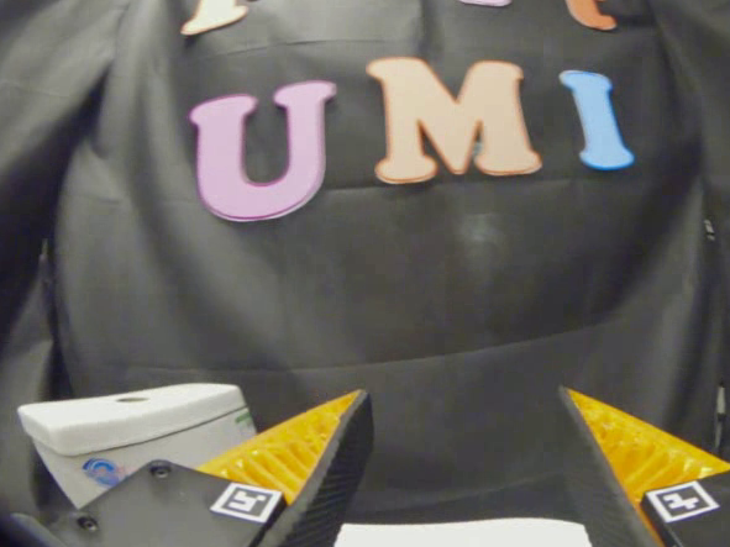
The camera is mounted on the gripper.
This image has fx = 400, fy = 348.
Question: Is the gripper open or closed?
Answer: The gripper is open.

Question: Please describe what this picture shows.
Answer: The picture shows a gripper with two orange and black fingers in front of a dark cloth backdrop bearing colourful letters, with part of a white toilet visible below.

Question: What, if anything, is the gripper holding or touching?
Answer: The gripper does not appear to be holding or touching anything.

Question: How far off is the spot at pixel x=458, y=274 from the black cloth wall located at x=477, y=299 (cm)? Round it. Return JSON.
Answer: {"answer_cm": 6}

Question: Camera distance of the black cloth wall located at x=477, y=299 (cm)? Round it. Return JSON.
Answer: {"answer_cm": 73}

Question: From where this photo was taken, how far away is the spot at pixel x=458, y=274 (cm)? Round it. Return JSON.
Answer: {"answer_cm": 72}

